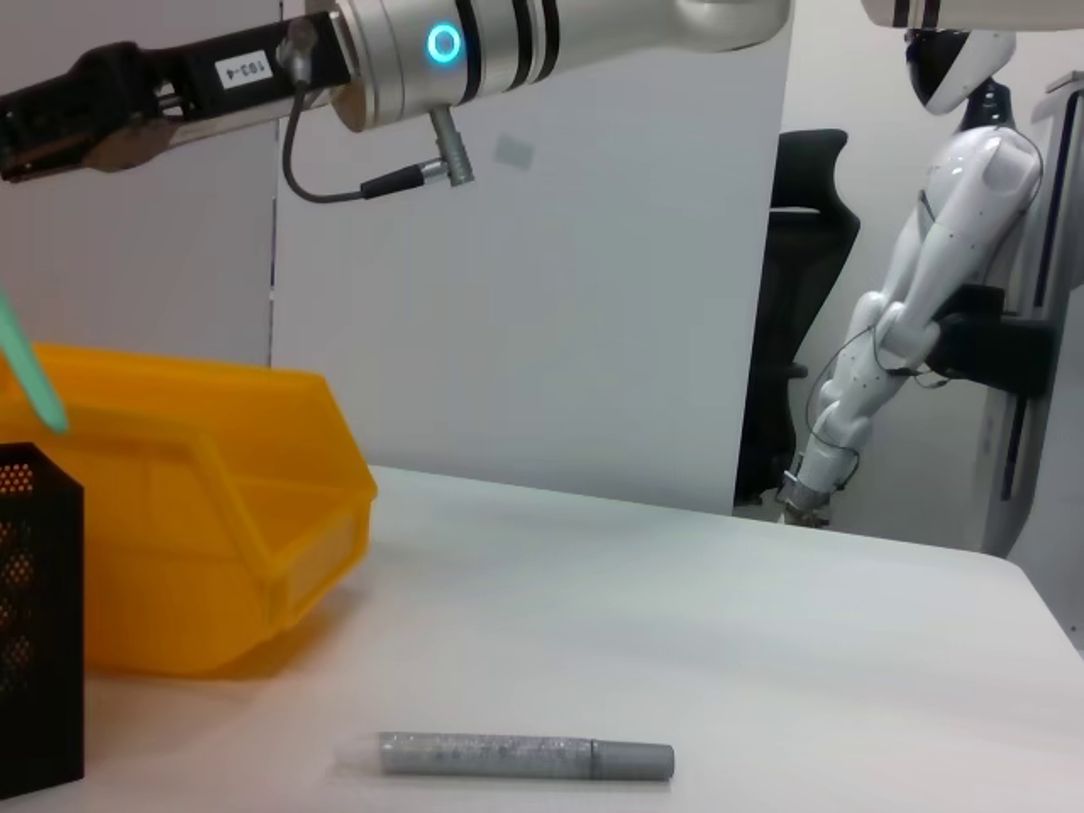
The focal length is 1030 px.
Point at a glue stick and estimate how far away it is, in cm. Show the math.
Location: (527, 756)
Endpoints: (341, 751), (673, 761)
Size in pixels = sqrt((673 - 341)^2 + (761 - 751)^2) = 332 px
Actual size ≈ 13.0 cm
Depth = focal length * actual size / size in pixels = 1030 * 13.0 / 332 = 40.3 cm
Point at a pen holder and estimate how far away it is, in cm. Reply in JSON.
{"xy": [34, 629], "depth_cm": 35.4}
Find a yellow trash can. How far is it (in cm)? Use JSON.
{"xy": [205, 510], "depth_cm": 43.1}
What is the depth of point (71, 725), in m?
0.371
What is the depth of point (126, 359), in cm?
56.4
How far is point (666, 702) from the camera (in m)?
0.475
